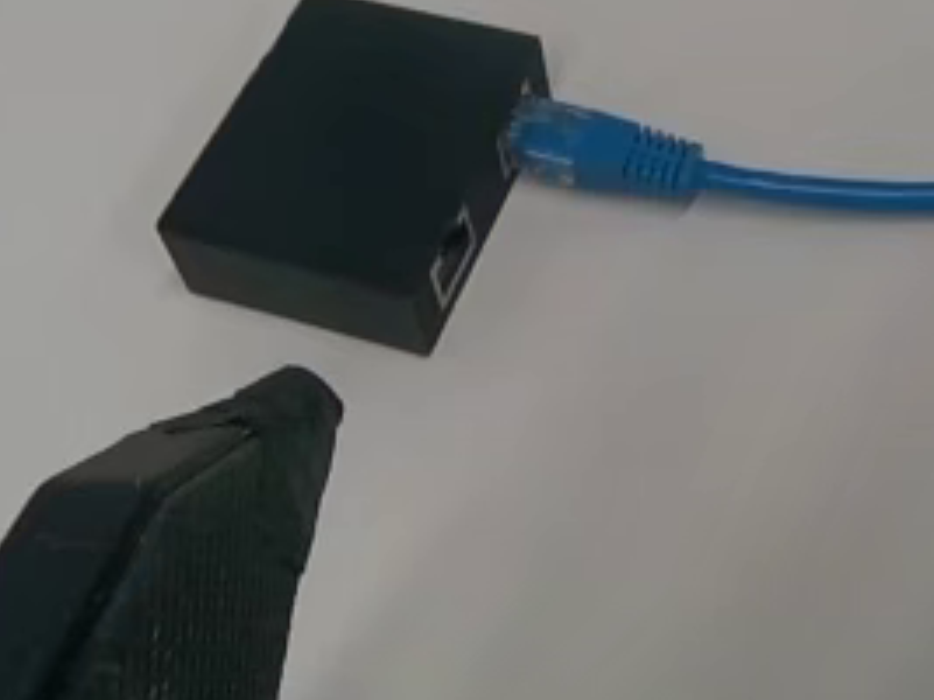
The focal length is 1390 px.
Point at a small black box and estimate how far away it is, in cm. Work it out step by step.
Position in the image: (341, 197)
Edges: (228, 112), (496, 215)
Size in pixels = √((496 − 228)² + (215 − 112)²) = 287 px
Actual size ≈ 4.6 cm
Depth = focal length × actual size ÷ size in pixels = 1390 × 4.6 ÷ 287 = 22.3 cm
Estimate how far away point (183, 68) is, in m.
0.23
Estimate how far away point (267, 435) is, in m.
0.09
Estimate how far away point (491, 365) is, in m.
0.20
